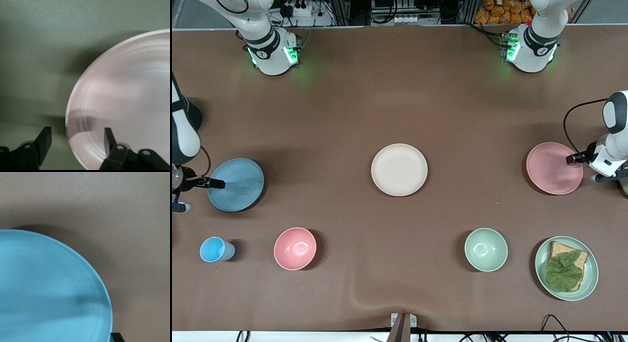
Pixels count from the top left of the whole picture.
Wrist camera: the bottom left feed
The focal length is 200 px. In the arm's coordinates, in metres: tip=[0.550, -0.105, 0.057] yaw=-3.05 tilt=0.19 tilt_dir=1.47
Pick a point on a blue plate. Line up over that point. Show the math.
Blue plate: pixel (14, 303)
Where the gripper would land: (56, 300)
Error right in the picture ≈ -0.048 m
Error up in the picture ≈ -0.004 m
Picture right, in the arm's axes = (cos(yaw), sin(yaw)) = (cos(-3.05), sin(-3.05)) = (-0.996, -0.091)
Picture up, in the arm's axes = (-sin(yaw), cos(yaw)) = (0.091, -0.996)
Move = error right * picture right + error up * picture up = -0.048 * (-0.996, -0.091) + (-0.004) * (0.091, -0.996) = (0.047, 0.008) m
New position = tip + move = (0.550, -0.105) + (0.047, 0.008) = (0.597, -0.097) m
Distance to move = sqrt(0.047^2 + 0.008^2) = 0.048 m
Lined up before the move (within 0.02 m)? 0.048 >= 0.02, so no
